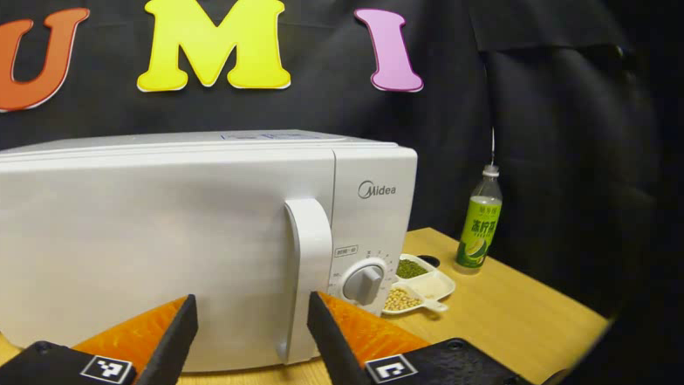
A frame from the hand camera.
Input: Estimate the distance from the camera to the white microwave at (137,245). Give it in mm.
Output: 124
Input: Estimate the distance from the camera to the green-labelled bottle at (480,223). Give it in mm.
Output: 423
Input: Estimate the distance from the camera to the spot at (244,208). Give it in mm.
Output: 150
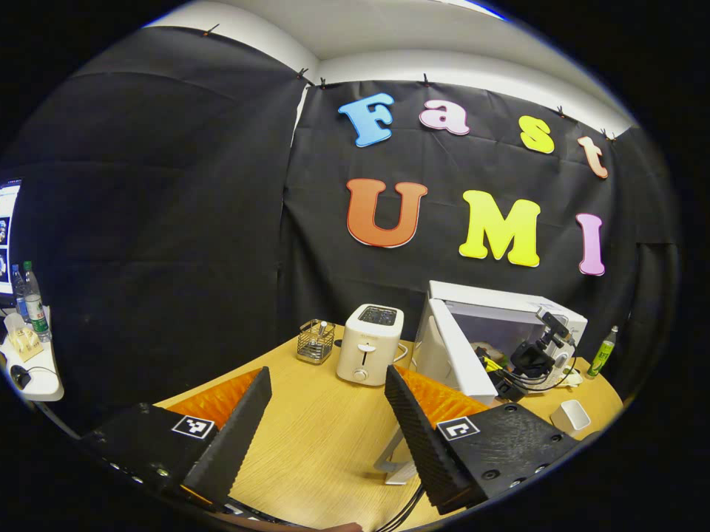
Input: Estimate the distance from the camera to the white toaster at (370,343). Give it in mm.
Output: 436
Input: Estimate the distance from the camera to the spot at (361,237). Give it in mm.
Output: 873
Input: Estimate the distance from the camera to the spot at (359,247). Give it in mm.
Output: 873
